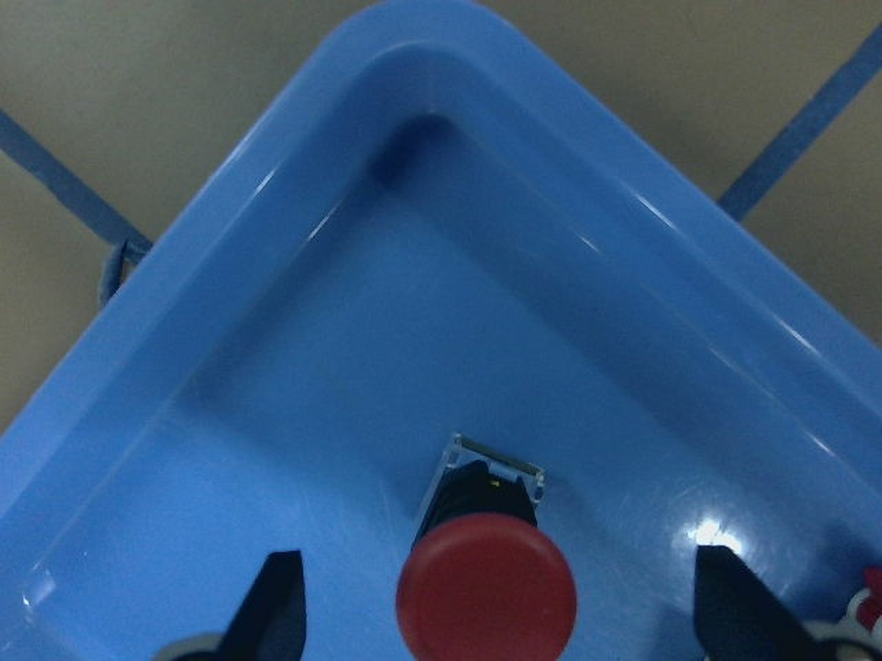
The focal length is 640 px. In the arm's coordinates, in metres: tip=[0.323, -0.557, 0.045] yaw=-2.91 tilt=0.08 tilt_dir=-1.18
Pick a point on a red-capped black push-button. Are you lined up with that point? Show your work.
Red-capped black push-button: at (487, 590)
Where the gripper would land: (494, 562)
Error right in the picture ~ -0.002 m
Error up in the picture ~ 0.003 m
Picture right, in the arm's axes = (cos(yaw), sin(yaw)) = (cos(-2.91), sin(-2.91)) = (-0.973, -0.230)
Picture up, in the arm's axes = (-sin(yaw), cos(yaw)) = (0.230, -0.973)
Move = error right * picture right + error up * picture up = -0.002 * (-0.973, -0.230) + 0.003 * (0.230, -0.973) = (0.003, -0.002) m
Goal = tip + move = (0.323, -0.557) + (0.003, -0.002) = (0.326, -0.559) m
Distance to move = sqrt(0.003**2 + (-0.002)**2) = 0.004 m
Lined up (within 0.02 m)? 0.004 < 0.02, so yes
